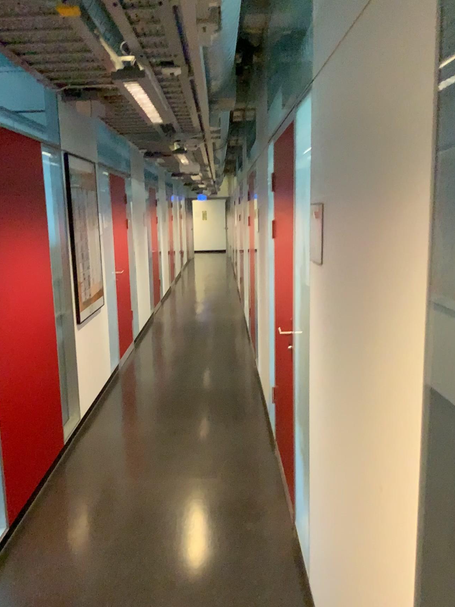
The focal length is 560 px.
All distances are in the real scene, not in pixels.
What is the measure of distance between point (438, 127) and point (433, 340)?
1.18 feet

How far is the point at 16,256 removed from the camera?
10.2 feet

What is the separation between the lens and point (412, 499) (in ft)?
3.37

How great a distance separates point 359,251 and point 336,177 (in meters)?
0.35

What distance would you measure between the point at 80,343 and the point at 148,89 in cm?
228

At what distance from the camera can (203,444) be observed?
13.3 feet

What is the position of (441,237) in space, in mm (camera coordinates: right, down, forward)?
(358, -109, 943)

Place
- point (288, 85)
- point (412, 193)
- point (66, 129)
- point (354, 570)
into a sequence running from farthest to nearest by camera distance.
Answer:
point (66, 129) > point (288, 85) > point (354, 570) > point (412, 193)

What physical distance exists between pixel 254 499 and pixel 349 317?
206cm

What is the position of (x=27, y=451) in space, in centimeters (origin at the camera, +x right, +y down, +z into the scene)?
(-113, 83, 312)

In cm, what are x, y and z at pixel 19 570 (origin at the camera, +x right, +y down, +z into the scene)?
(-99, 127, 264)

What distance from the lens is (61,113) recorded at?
414cm

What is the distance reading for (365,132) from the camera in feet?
4.39

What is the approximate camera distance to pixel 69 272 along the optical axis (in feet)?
13.9

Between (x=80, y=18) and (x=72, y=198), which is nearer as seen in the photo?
(x=80, y=18)

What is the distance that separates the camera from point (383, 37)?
3.89ft

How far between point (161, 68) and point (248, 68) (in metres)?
1.88

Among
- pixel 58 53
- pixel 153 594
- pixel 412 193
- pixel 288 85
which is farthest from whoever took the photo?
pixel 288 85

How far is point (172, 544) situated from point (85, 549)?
0.44 metres

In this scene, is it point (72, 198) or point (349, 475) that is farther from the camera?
point (72, 198)

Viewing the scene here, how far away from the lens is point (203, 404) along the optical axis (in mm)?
4854

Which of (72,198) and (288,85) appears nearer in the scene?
(288,85)

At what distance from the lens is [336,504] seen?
1.78m
